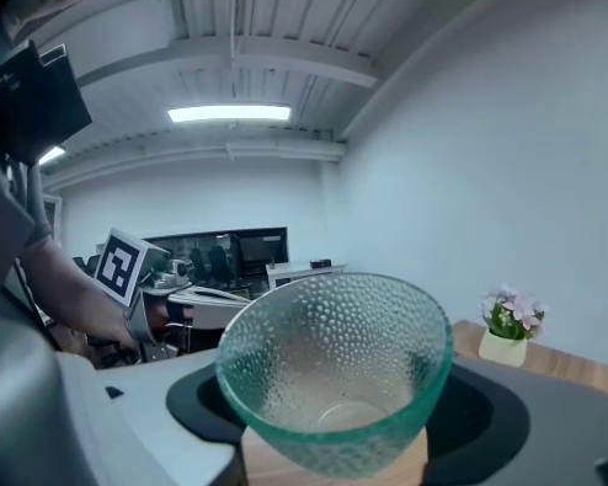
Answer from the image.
<question>Not the pixel distance, the real one: how far is the point at (467, 308) from the point at (197, 274)?
Options: 1.3m | 2.2m | 3.7m | 6.3m</question>
<answer>3.7m</answer>
<question>Not the pixel distance, the real one: how far is the point at (320, 230) from the point at (206, 223)?
Options: 1.9m | 2.9m</question>
<answer>1.9m</answer>
<question>Not the pixel distance, the real one: how far is the point at (299, 169) from the point at (497, 149)?
Options: 1.5m | 2.9m</question>
<answer>2.9m</answer>
